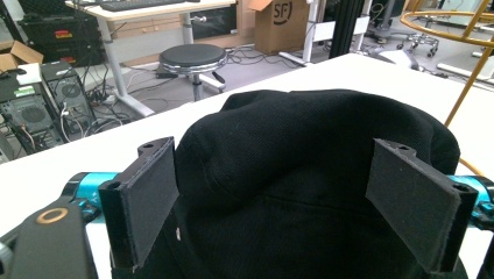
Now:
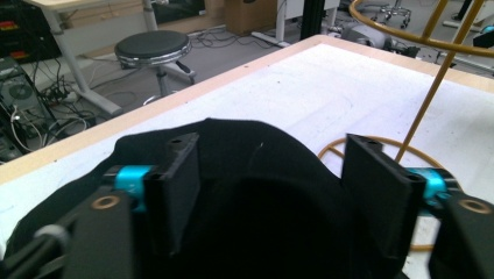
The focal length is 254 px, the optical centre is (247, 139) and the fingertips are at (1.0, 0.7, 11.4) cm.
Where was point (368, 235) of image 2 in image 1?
[424, 149]
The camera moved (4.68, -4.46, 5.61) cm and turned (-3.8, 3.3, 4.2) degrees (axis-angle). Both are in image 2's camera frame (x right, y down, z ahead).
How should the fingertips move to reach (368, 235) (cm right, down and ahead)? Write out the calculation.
Match in image 1: (424, 149)
Lens distortion: small
With the camera's turn undone = (424, 149) rotated by (3.8, -3.3, -4.2) degrees = (403, 120)
Parallax in y = 120 − 235 = -115 px
Pixels from centre = 120 − 139 = -19 px
Depth = (focal length × move down − pixels from centre × move ahead) / parallax = (254 × (-4.46) − (-19) × 5.61) / (-115) = (-1132.84 − (-106.59)) / (-115) = -1026.25 / (-115) = 8.9 cm
Right of the camera = (x − centre x) × depth / focal length = (368 − 247) × 8.9 / 254 = 4.2 cm
Down from the camera = (y − centre y) × depth / focal length = (235 − 139) × 8.9 / 254 = 3.4 cm
From the fingertips = (right, down, depth) − fingertips = (4.2, 3.4, 8.9) − (1.0, 0.7, 11.4) = (3.2, 2.7, -2.5) cm
Between the fingers? maybe
